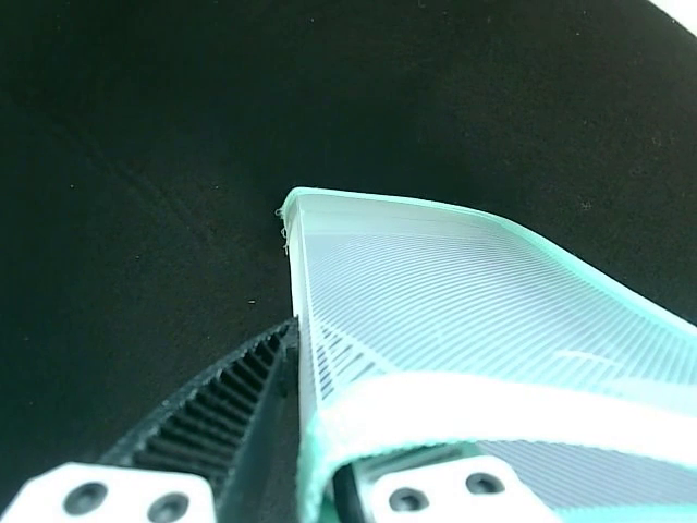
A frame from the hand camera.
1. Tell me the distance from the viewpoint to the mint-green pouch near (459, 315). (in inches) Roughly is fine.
8 inches
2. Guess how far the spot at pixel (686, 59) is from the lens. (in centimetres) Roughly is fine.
29 centimetres
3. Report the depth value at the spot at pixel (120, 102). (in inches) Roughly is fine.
9 inches
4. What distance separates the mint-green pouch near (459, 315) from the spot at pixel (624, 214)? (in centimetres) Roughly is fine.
15 centimetres
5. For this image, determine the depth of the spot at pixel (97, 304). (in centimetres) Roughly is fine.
23 centimetres
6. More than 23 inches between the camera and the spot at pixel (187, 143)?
No
